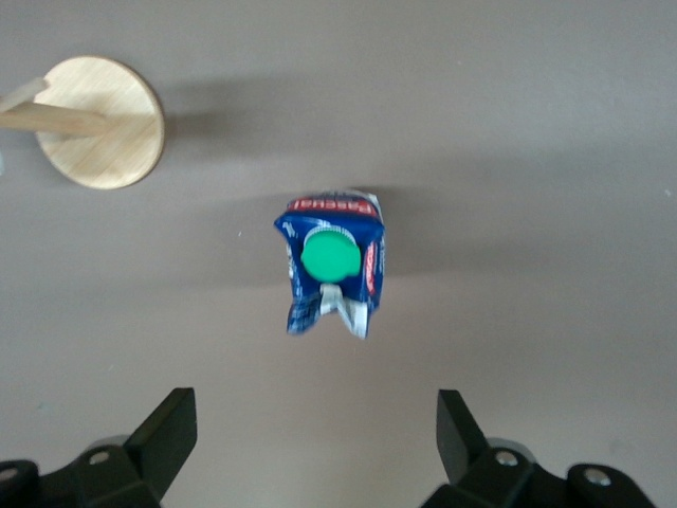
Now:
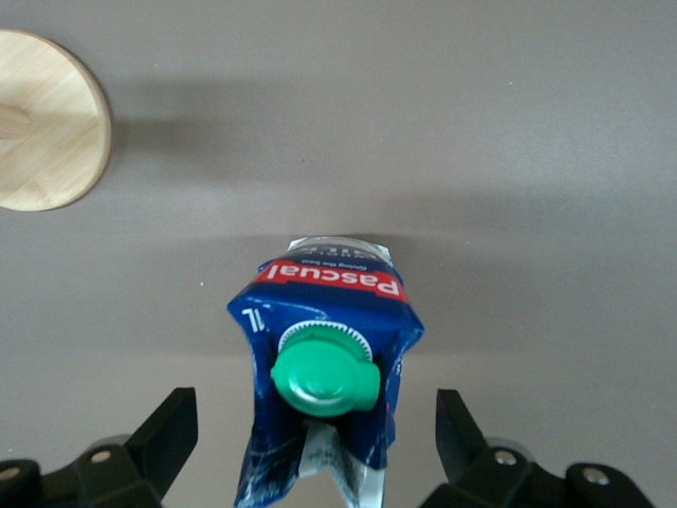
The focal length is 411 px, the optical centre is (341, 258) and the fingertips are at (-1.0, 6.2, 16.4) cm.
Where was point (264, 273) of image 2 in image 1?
[292, 206]
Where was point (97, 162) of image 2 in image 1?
[157, 148]
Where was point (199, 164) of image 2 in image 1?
[231, 144]
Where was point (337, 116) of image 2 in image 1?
[332, 99]
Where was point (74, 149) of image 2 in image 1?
[140, 140]
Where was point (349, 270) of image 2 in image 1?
[342, 201]
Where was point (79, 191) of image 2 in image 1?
[146, 170]
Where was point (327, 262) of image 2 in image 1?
[328, 199]
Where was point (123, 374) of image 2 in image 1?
[187, 305]
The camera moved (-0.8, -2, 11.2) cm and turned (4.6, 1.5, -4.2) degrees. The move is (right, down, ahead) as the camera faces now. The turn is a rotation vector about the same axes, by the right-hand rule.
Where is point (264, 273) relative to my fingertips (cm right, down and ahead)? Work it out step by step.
Same point in image 1: (292, 206)
Lens distortion: small
Without the rotation = (292, 206) rotated by (-4.6, -1.5, 4.2) degrees = (284, 235)
Parallax in y = 235 - 273 = -38 px
Pixels from centre = 235 - 258 = -23 px
Depth = (focal length · move down - pixels from centre · move ahead) / parallax = (411 · (-2) - (-23) · 11.2) / (-38) = (-822 - (-257.6)) / (-38) = -564.4 / (-38) = 14.9 cm
Right of the camera = (x - centre x) · depth / focal length = (264 - 341) · 14.9 / 411 = -2.8 cm
Down from the camera = (y - centre y) · depth / focal length = (273 - 258) · 14.9 / 411 = 0.5 cm
Offset = (right, down, depth) - fingertips = (-2.8, 0.5, 14.9) - (-1.0, 6.2, 16.4) = (-1.8, -5.7, -1.5) cm
Between the fingers? no
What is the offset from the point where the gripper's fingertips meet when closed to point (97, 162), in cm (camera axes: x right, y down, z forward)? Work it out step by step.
Same point in image 1: (157, 148)
Lens distortion: small
Without the rotation = (157, 148) rotated by (-4.6, -1.5, 4.2) degrees = (155, 168)
Parallax in x = 155 - 97 = 58 px
Pixels from centre = 155 - 341 = -186 px
Depth = (focal length · move right - pixels from centre · move ahead) / parallax = (411 · (-0.8) - (-186) · 11.2) / 58 = (-328.8 - (-2083.2)) / 58 = 1754.4 / 58 = 30.2 cm
Right of the camera ≈ -18.1 cm
Down from the camera ≈ -7.1 cm
Offset = (right, down, depth) - fingertips = (-18.1, -7.1, 30.2) - (-1.0, 6.2, 16.4) = (-17.1, -13.3, 13.8) cm
Between the fingers? no
